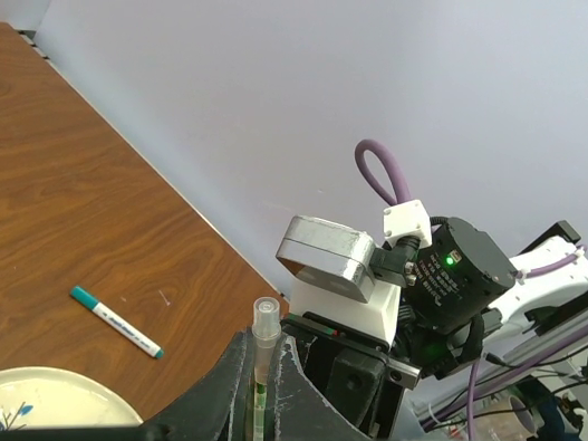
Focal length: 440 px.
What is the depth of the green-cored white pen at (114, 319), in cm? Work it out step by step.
True span ≈ 12.2 cm
Opposite edges: (73, 289), (161, 355)
Span in the image = sqrt((161 - 73)^2 + (355 - 289)^2) = 110 px
Distance = focal length * true span / span in the image = 440 * 12.2 / 110 = 48.8 cm
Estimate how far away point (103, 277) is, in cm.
52.6
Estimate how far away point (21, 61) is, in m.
0.689
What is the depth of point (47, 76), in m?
0.711
